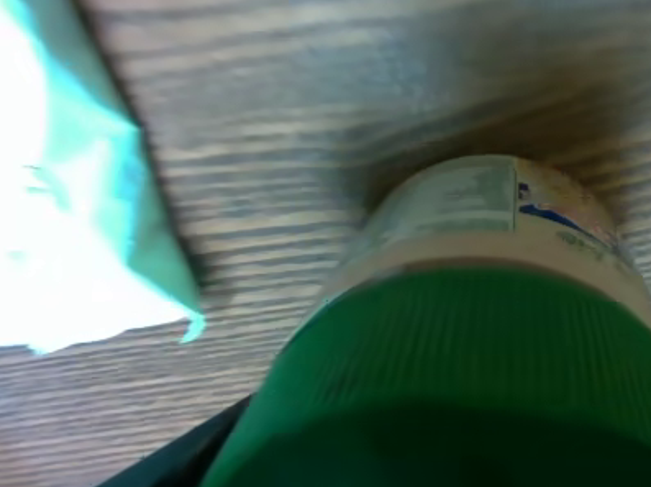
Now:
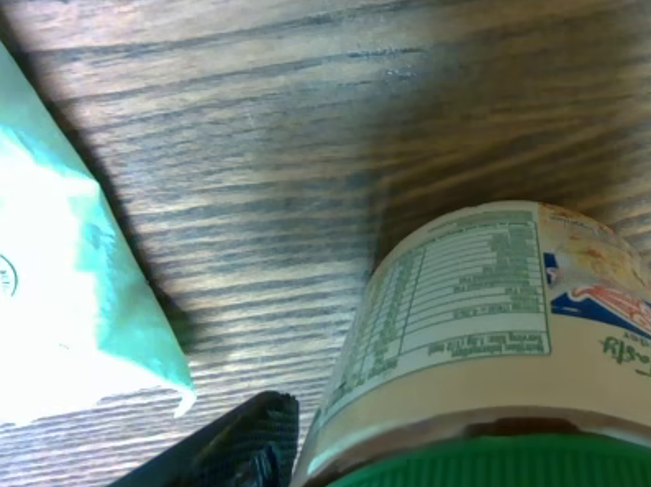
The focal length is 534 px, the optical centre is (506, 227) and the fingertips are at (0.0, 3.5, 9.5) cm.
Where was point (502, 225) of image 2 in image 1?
[487, 166]
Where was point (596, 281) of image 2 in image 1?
[559, 203]
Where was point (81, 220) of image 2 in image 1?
[119, 157]
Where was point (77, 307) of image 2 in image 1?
[109, 228]
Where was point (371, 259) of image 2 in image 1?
[366, 207]
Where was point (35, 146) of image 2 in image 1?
[88, 90]
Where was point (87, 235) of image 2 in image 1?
[124, 170]
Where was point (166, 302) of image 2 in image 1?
[182, 243]
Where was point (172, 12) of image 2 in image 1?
out of view
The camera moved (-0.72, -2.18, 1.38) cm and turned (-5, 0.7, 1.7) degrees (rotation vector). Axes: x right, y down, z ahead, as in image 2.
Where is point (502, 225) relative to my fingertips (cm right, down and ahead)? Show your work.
Same point in image 1: (487, 166)
Lens distortion: small
Corrected for the turn = (487, 166) rotated by (5, -0.7, -1.7) degrees = (478, 119)
Shift in y = 119 - 225 = -106 px
Pixels from centre = 119 - 227 = -108 px
Depth = (focal length * move down - pixels from centre * move ahead) / shift = (534 * (-2.18) - (-108) * 1.38) / (-106) = (-1164.12 - (-149.04)) / (-106) = -1015.08 / (-106) = 9.6 cm
Right of the camera = (x - centre x) * depth / focal length = (502 - 506) * 9.6 / 534 = -0.1 cm
Down from the camera = (y - centre y) * depth / focal length = (225 - 227) * 9.6 / 534 = 0.0 cm
From the fingertips = (right, down, depth) - fingertips = (-0.1, 0.0, 9.6) - (0.0, 3.5, 9.5) = (-0.1, -3.5, 0.1) cm
If I closed now, would that point be between the fingertips? no
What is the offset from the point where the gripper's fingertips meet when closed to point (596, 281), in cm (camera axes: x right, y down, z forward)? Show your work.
Same point in image 1: (559, 203)
Lens distortion: small
Corrected for the turn = (559, 203) rotated by (5, -0.7, -1.7) degrees = (551, 155)
Shift in y = 155 - 281 = -126 px
Pixels from centre = 155 - 227 = -72 px
Depth = (focal length * move down - pixels from centre * move ahead) / shift = (534 * (-2.18) - (-72) * 1.38) / (-126) = (-1164.12 - (-99.36)) / (-126) = -1064.76 / (-126) = 8.5 cm
Right of the camera = (x - centre x) * depth / focal length = (596 - 506) * 8.5 / 534 = 1.4 cm
Down from the camera = (y - centre y) * depth / focal length = (281 - 227) * 8.5 / 534 = 0.9 cm
From the fingertips = (right, down, depth) - fingertips = (1.4, 0.9, 8.5) - (0.0, 3.5, 9.5) = (1.4, -2.6, -1.0) cm
If I closed now, would that point be between the fingertips? no
